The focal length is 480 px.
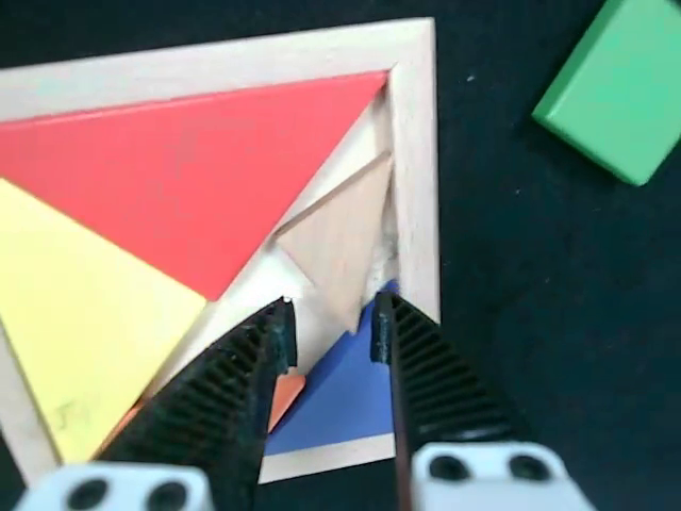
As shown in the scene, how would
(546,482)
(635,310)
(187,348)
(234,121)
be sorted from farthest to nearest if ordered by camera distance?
(635,310) > (187,348) > (234,121) > (546,482)

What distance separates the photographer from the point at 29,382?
5.08 inches

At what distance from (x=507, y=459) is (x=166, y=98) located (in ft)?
0.32

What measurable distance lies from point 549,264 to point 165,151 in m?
0.11

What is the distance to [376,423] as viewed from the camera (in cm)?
14.9

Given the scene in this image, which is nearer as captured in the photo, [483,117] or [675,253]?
[483,117]

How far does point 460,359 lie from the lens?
0.336 ft

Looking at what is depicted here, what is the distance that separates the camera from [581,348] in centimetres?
15.9

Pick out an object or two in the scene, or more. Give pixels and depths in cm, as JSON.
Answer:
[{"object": "yellow triangle", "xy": [86, 352], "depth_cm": 12.7}, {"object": "square wooden tray", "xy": [414, 161], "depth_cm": 12.1}, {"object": "green square", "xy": [629, 89], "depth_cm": 12.0}, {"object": "tan triangle", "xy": [342, 245], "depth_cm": 12.7}, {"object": "red triangle", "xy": [190, 169], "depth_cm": 11.2}]

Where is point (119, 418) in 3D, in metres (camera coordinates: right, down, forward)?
(-0.060, 0.048, 0.136)

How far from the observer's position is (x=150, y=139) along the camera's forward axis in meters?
0.11

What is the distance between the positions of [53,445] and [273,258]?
0.08m

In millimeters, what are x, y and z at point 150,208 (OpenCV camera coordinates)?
(-43, -9, 114)

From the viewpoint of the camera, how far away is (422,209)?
0.13m

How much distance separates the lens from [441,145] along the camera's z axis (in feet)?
0.41

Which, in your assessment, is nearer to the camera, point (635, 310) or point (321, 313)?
point (321, 313)

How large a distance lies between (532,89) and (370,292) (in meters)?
0.07

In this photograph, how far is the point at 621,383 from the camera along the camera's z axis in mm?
167
